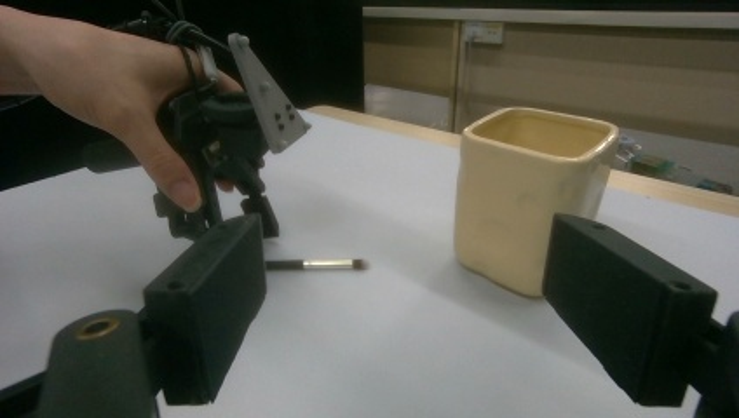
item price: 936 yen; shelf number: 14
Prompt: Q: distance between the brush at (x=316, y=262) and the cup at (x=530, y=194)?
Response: approximately 6.9 inches

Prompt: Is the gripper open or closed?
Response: Open

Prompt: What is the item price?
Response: 936 yen

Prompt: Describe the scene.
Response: A cream, rounded-square cup stands on a white table near a small brush with a dark handle and silver ferrule. On the left, a hand holds a black device above the table. Two dark gripper fingers frame the view from either side.

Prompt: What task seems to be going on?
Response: Picking up a brush, perhaps to put in the cup

